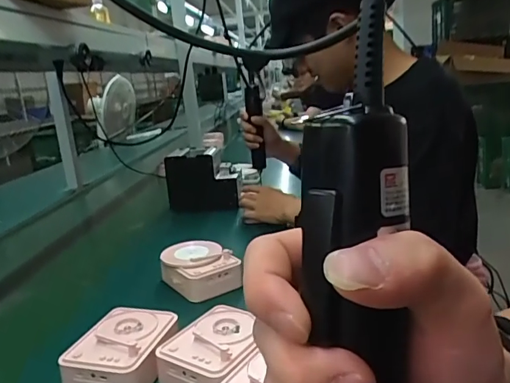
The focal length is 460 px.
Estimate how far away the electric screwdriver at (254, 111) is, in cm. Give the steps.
Opposite edges: (251, 70), (258, 171)
Actual span parallel to the image plane ≈ 23.1 cm
Apparent span = √((258 - 251)² + (171 - 70)²) = 101 px
Depth = focal length · actual span / apparent span = 460 · 23.1 / 101 = 105.2 cm
